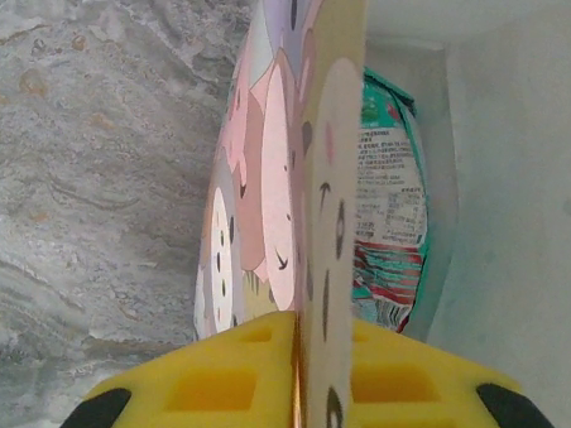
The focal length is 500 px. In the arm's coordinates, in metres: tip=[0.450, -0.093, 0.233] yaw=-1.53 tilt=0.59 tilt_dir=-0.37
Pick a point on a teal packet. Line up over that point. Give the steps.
Teal packet: at (392, 244)
Going straight down, the gripper lands at: (207, 239)
Offset right in the image ≈ 0.078 m
Offset up in the image ≈ 0.003 m
Image right, in the arm's axes = (cos(yaw), sin(yaw)) = (cos(-1.53), sin(-1.53)) = (0.041, -0.999)
Image up, in the arm's axes = (-sin(yaw), cos(yaw)) = (0.999, 0.041)
Move = offset right × image right + offset up × image up = 0.078 × (0.041, -0.999) + 0.003 × (0.999, 0.041) = (0.006, -0.078) m
Target = tip + move = (0.450, -0.093) + (0.006, -0.078) = (0.456, -0.171) m
Length of the move = √(0.006² + (-0.078)²) = 0.078 m
Lined up to begin with (within 0.02 m)? 0.078 ≥ 0.02, so no
